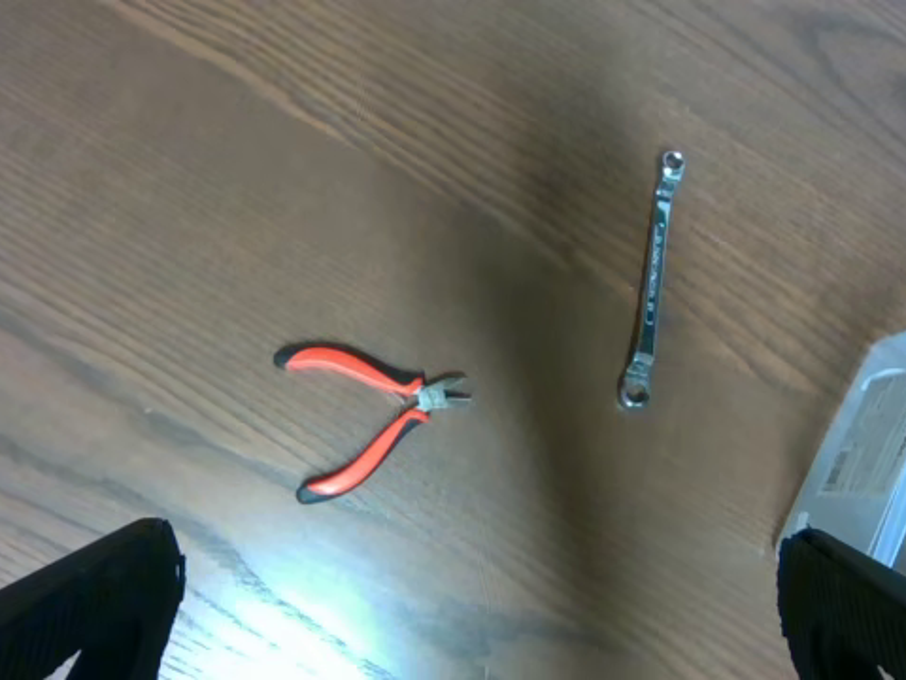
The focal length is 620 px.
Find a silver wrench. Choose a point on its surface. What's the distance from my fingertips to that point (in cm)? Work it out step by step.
Where the fingertips would meet: pixel (475, 558), depth ≈ 9.5 cm
Silver wrench: pixel (635, 380), depth ≈ 37.0 cm
Forward = object depth - fingertip depth = 37.0 - 9.5 = 27.5 cm
Right of the fingertips ≈ 9.3 cm
Down from the fingertips ≈ -1.0 cm
Distance = sqrt(forward^2 + right^2 + down^2) = sqrt(27.5^2 + 9.3^2 + (-1.0)^2) = 29.0 cm
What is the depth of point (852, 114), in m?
0.429
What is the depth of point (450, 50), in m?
0.395
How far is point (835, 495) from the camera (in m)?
0.333
